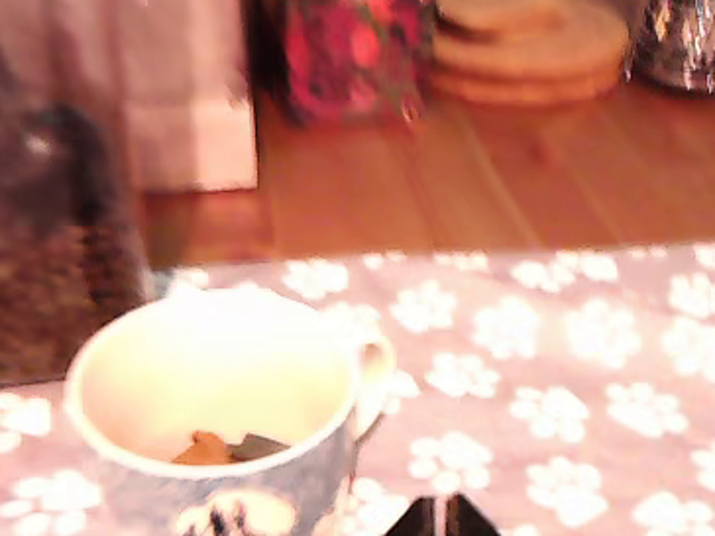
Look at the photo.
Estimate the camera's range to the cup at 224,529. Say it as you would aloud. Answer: two hundred thirty-nine millimetres
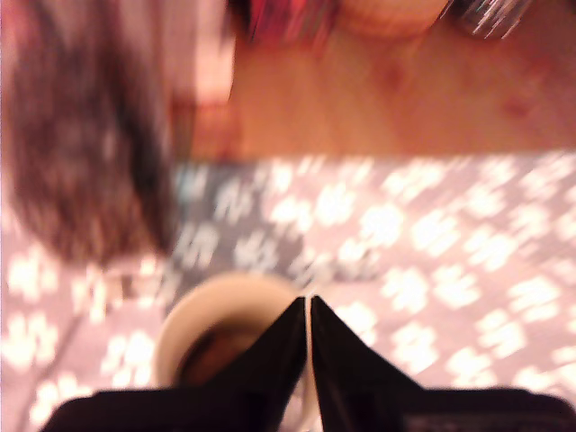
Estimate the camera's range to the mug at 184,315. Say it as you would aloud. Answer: two hundred one millimetres
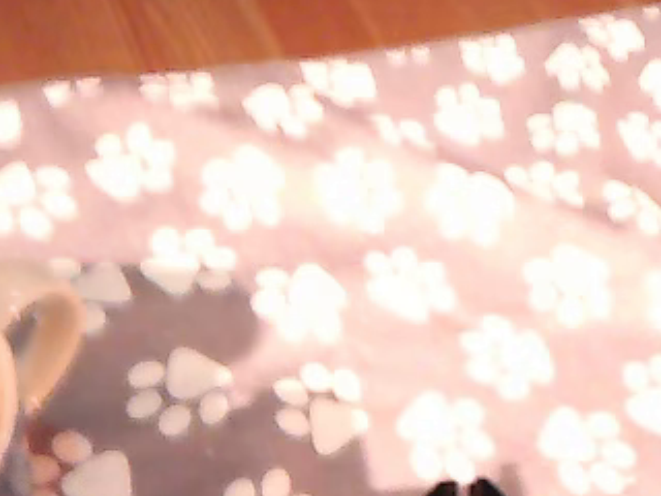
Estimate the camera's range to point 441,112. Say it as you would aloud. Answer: three hundred ninety-five millimetres
